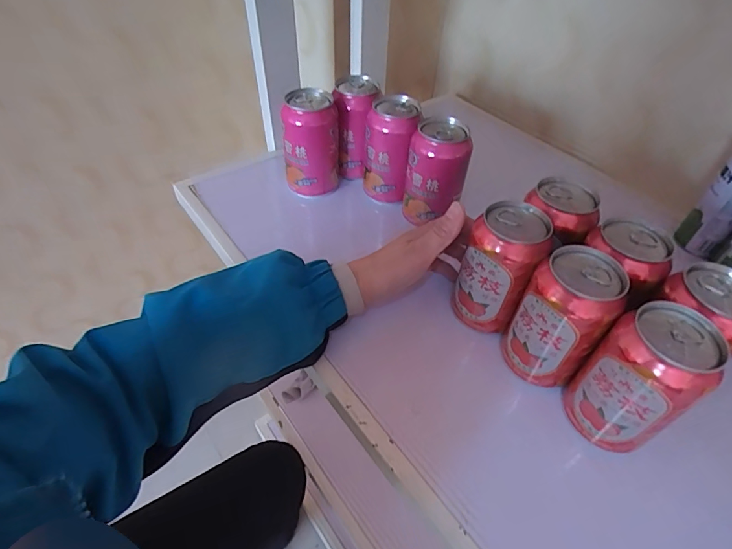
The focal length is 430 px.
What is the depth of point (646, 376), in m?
0.274
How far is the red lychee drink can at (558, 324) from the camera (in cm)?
33.7
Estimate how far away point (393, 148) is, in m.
0.465
